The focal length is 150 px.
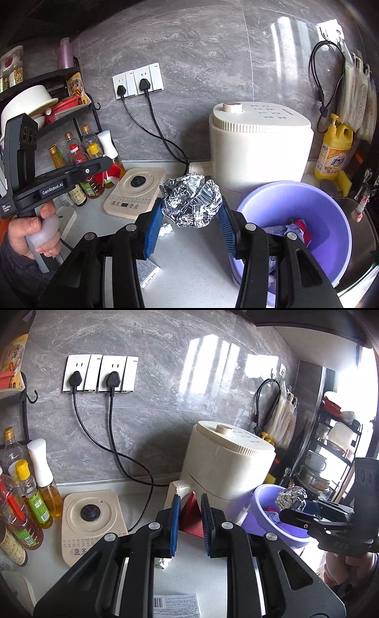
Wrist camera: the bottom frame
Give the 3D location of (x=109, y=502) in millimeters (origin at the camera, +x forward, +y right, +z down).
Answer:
(343, -214, 110)

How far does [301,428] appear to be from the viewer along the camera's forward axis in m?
0.636

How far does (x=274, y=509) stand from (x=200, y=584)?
0.285 metres

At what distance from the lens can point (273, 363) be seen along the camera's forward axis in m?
0.468

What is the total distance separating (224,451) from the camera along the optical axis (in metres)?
0.272

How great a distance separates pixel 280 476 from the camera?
2.294 feet

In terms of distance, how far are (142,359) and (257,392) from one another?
1.518 feet

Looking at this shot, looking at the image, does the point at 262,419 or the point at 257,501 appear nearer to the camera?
the point at 257,501

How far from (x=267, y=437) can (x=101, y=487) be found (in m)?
0.693

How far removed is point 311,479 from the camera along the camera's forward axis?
55.5 cm

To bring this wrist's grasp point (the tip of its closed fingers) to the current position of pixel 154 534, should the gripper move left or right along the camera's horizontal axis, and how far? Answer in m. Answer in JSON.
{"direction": "left", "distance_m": 0.019}

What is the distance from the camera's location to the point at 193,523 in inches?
4.52

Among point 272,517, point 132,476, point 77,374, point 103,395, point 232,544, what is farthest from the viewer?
point 132,476

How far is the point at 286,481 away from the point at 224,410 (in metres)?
0.490

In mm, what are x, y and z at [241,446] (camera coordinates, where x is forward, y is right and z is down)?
(260, 98, -29)

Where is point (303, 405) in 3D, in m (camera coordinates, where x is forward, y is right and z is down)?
(0.611, 0.671, -0.330)

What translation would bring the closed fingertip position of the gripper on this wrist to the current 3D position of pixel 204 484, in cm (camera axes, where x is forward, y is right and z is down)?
(19.2, 3.4, 1.6)

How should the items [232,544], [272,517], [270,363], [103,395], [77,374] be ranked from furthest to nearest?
[270,363] → [272,517] → [103,395] → [77,374] → [232,544]

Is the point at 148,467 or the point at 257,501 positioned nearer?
the point at 257,501

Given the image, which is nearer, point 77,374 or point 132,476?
point 77,374

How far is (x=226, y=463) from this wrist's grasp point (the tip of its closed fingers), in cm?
16.6

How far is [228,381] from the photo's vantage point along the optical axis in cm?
42.1

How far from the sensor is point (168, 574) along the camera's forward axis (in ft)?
0.789

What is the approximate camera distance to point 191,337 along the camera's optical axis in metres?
0.286

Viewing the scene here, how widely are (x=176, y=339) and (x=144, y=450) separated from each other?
1.060 feet

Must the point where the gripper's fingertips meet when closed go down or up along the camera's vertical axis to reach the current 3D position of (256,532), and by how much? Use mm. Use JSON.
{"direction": "down", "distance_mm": 110}

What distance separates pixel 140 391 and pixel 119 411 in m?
0.071
